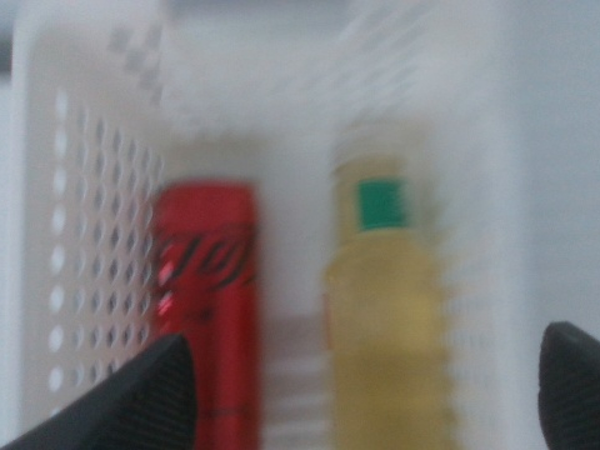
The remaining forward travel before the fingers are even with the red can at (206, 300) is 5.1 inches.
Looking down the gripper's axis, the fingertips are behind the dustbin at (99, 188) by 5.8 inches.
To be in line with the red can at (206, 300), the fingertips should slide 2.7 inches to the left.
